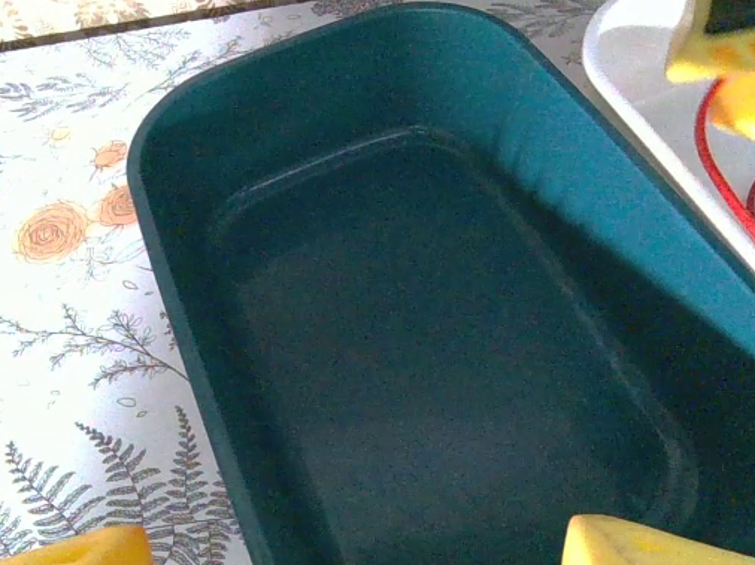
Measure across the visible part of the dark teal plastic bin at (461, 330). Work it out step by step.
Actual span ≈ 16.3 cm
Edges: (211, 442), (732, 259)
Span in the image = √((732 - 211)² + (442 - 259)²) = 552 px
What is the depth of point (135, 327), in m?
0.26
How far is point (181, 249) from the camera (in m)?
0.23
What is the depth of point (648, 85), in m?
0.28
